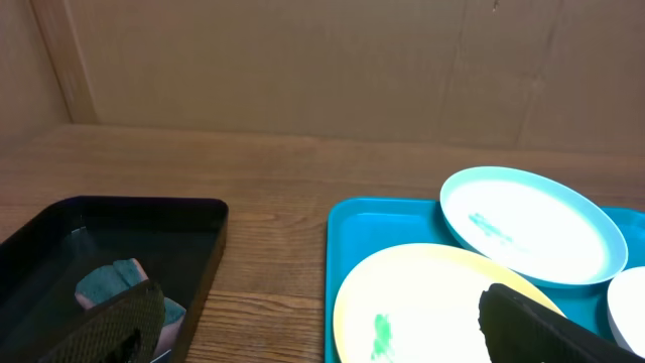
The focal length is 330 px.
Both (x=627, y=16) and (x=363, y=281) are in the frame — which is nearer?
(x=363, y=281)

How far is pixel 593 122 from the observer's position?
57.7cm

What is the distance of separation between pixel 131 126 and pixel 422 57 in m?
0.56

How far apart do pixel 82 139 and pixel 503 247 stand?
2.206 ft

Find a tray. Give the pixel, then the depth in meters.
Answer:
[347, 251], 0.345 meters

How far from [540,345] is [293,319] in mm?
233

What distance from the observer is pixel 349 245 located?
0.35 meters

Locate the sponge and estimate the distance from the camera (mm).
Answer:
(111, 282), 262 mm

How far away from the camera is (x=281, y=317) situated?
278 mm

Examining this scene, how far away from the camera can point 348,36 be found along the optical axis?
21.19 inches

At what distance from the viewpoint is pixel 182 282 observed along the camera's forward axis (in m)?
0.30

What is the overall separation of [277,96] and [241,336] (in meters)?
0.44

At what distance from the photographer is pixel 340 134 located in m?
0.62

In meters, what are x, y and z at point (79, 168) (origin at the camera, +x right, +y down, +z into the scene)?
(-0.364, -0.020, 0.483)

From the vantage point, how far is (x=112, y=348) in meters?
0.07

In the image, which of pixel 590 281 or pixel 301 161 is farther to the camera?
pixel 301 161

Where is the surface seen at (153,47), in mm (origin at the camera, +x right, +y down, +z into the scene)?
(-297, -235, 567)

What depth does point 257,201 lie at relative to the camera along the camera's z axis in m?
0.43

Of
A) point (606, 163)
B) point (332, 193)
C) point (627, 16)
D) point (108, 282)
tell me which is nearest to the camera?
point (108, 282)
